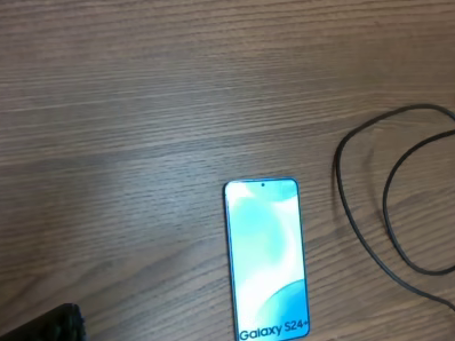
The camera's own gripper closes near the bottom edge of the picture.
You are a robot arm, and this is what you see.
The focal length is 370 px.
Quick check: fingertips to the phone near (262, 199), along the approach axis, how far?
249 mm
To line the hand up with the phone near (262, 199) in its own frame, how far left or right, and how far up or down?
left 3 mm, down 92 mm
